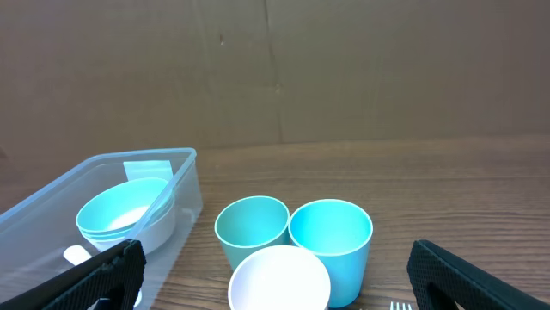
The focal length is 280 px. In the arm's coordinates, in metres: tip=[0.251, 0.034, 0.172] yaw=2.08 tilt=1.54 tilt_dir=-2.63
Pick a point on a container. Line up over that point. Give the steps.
Container: at (39, 229)
Where the gripper would land: below the picture
Error right in the picture ≈ -0.313 m
Error up in the picture ≈ 0.198 m
Picture right, in the arm's axes = (cos(yaw), sin(yaw)) = (cos(2.08), sin(2.08)) = (-0.487, 0.873)
Picture up, in the arm's axes = (-sin(yaw), cos(yaw)) = (-0.873, -0.487)
Move = error right * picture right + error up * picture up = -0.313 * (-0.487, 0.873) + 0.198 * (-0.873, -0.487) = (-0.020, -0.370) m
New position = tip + move = (0.251, 0.034) + (-0.020, -0.370) = (0.231, -0.336) m
Distance to move = sqrt((-0.020)^2 + (-0.370)^2) = 0.371 m
Already lined up (within 0.02 m)? 0.371 >= 0.02, so no
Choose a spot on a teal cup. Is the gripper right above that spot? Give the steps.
Teal cup: at (331, 223)
Where the gripper would land: below the picture
Error right in the picture ≈ 0.046 m
Error up in the picture ≈ 0.164 m
Picture right, in the arm's axes = (cos(yaw), sin(yaw)) = (cos(2.08), sin(2.08)) = (-0.487, 0.873)
Picture up, in the arm's axes = (-sin(yaw), cos(yaw)) = (-0.873, -0.487)
Move = error right * picture right + error up * picture up = 0.046 * (-0.487, 0.873) + 0.164 * (-0.873, -0.487) = (-0.166, -0.040) m
New position = tip + move = (0.251, 0.034) + (-0.166, -0.040) = (0.085, -0.006) m
Distance to move = sqrt((-0.166)^2 + (-0.040)^2) = 0.171 m
Lined up (within 0.02 m)? 0.171 >= 0.02, so no
